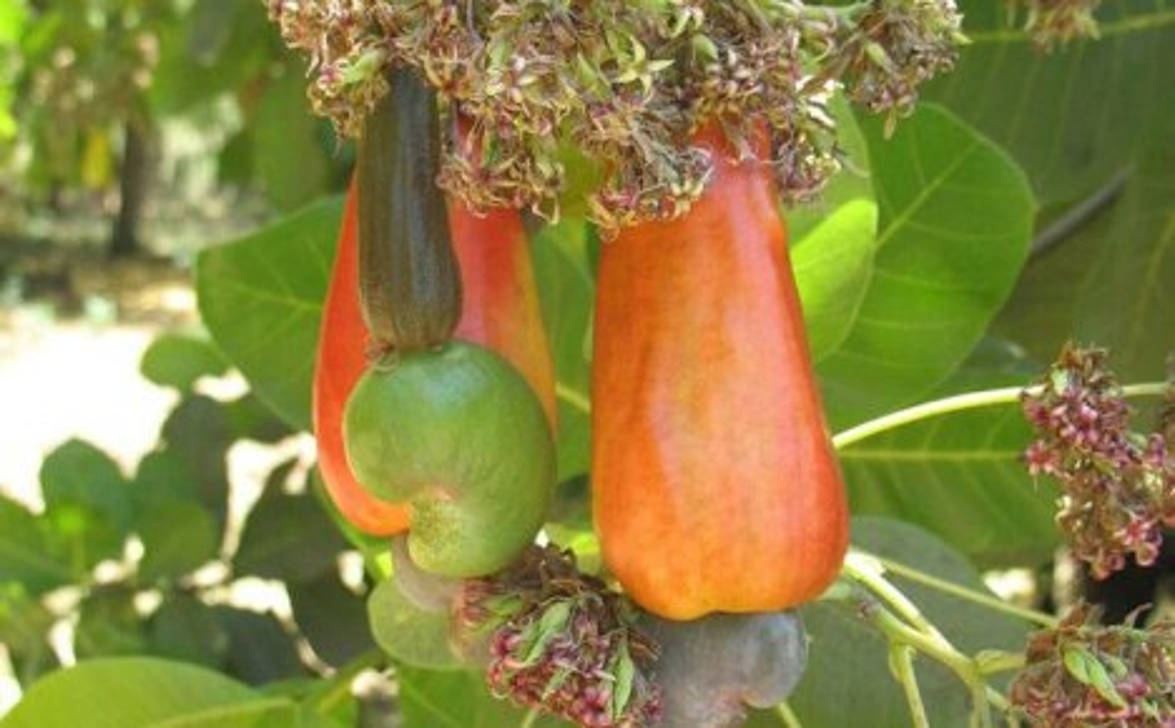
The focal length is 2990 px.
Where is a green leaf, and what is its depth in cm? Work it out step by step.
Pixel: (930, 262)
Endpoints: (867, 417), (972, 131)
Apparent size = √((972 - 867)² + (417 - 131)²) = 305 px
Actual size ≈ 6.2 cm
Distance from the camera = focal length · actual size / apparent size = 2990 · 6.2 / 305 = 60.8 cm
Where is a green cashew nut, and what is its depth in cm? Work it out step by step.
Pixel: (455, 455)
Endpoints: (400, 355), (510, 561)
Apparent size = √((510 - 400)² + (561 - 355)²) = 234 px
Actual size ≈ 3.5 cm
Distance from the camera = focal length · actual size / apparent size = 2990 · 3.5 / 234 = 44.7 cm
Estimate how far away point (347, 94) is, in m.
0.43
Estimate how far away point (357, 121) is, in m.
0.43
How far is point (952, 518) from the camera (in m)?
0.64
